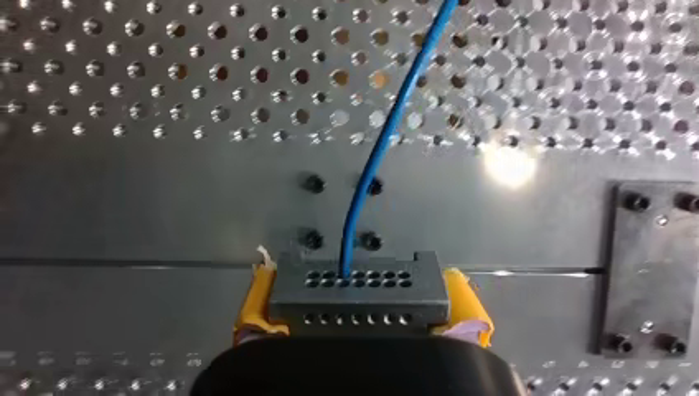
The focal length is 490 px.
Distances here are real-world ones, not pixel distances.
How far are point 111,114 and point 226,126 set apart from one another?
0.187 feet

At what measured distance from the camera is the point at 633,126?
0.261 m

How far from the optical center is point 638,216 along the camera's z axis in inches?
10.48

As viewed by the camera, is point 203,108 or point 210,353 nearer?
point 203,108

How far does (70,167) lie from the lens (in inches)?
9.98

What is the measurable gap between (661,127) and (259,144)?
211 millimetres

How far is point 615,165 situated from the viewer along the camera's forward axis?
10.43 inches

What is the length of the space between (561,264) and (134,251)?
0.755ft

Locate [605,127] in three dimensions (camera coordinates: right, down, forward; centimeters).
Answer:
(13.3, -4.4, 26.1)

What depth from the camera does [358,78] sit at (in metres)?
0.252

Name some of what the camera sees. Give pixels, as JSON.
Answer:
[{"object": "connector", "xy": [360, 291]}]

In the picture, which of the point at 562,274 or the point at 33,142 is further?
the point at 562,274

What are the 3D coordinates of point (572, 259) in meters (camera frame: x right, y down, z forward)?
(0.121, 0.026, 0.273)

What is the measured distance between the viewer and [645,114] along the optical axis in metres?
0.261

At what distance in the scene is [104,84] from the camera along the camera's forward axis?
0.811ft

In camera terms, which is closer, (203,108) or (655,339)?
(203,108)

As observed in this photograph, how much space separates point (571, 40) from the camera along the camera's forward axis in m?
0.253

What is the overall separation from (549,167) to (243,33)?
0.564 ft
